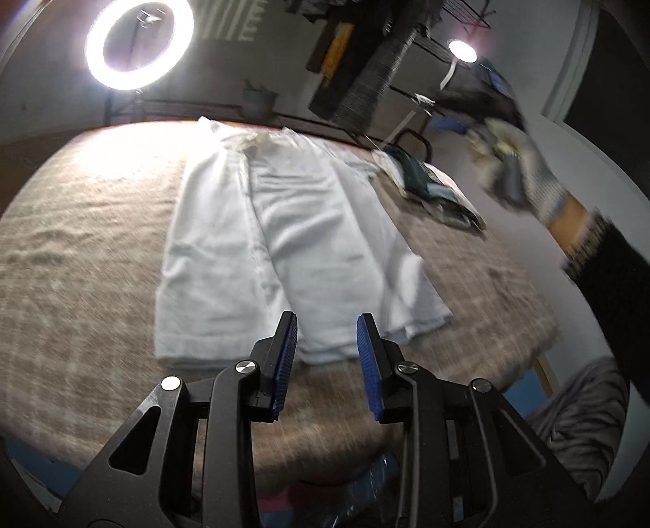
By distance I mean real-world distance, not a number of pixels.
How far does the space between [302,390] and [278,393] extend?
13.2 centimetres

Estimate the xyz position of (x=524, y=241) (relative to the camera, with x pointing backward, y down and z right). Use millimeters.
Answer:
(-954, -73, 991)

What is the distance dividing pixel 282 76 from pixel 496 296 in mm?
1510

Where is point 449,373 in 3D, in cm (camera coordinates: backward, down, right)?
(-23.7, 13.3, 14.2)

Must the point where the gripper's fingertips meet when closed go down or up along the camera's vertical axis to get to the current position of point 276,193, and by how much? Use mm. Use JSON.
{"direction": "up", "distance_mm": 126}

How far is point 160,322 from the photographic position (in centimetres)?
17.2

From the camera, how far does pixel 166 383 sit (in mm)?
62

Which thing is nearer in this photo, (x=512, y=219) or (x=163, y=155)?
(x=163, y=155)

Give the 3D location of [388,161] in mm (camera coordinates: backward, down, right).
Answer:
(-556, -229, 152)

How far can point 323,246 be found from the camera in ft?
1.008

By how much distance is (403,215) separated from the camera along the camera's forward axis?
45.7 centimetres

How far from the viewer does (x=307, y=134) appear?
3.064 ft

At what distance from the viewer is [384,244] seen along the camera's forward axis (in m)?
0.353

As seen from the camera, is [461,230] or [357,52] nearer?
[461,230]

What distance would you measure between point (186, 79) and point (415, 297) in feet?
5.123

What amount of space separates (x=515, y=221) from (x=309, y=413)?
1.327 meters

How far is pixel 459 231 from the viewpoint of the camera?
1.723 feet

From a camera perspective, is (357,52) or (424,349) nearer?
(424,349)

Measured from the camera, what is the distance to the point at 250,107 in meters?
0.833

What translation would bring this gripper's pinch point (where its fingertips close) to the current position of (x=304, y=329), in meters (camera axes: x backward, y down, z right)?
(-0.094, 0.032, -0.019)

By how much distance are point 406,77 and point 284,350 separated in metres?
1.817

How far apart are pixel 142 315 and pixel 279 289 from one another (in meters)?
0.137

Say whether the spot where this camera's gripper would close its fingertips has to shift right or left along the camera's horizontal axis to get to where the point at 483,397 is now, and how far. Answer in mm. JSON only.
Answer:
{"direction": "right", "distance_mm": 51}

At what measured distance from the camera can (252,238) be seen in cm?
27.6

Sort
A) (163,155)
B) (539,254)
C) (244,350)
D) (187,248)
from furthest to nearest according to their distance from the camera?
(539,254) > (163,155) > (187,248) > (244,350)

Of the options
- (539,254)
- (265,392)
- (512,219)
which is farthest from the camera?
(512,219)

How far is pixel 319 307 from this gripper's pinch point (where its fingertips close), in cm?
11.7
